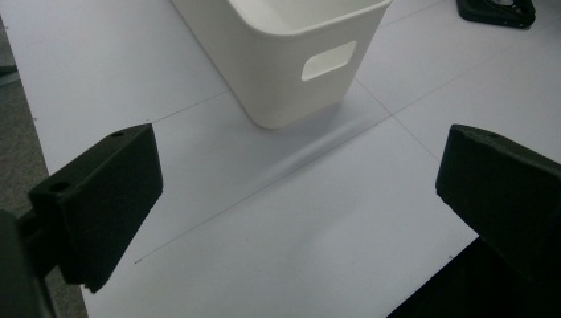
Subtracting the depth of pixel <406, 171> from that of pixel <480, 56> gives 7.4 cm.
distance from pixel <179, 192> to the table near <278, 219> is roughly 7.0 cm
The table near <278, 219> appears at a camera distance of 19.2 cm.
